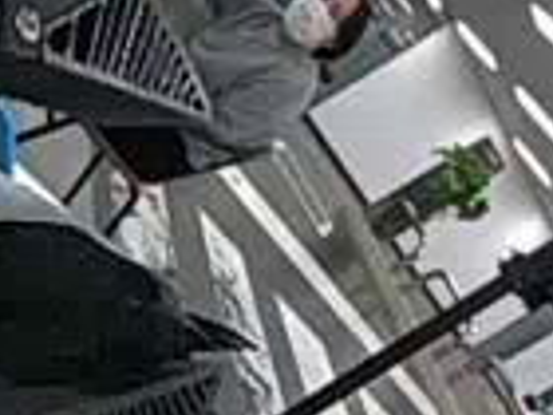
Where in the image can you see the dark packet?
[61, 278]

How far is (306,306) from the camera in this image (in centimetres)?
561.8

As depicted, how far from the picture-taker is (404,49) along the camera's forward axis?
31.268 feet

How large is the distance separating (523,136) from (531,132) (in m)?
0.33

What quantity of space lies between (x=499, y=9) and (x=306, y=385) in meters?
4.79

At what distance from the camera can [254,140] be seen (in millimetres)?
2412

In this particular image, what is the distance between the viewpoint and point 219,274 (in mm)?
4366

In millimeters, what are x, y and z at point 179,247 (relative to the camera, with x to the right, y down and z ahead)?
(-401, 178, 4023)

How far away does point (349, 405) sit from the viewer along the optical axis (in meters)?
4.99

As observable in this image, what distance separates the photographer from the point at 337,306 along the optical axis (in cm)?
661.6

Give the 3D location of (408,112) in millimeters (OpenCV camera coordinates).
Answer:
(1492, -1067, 9599)

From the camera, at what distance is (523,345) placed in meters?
10.38

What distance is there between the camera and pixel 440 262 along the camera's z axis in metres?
9.60
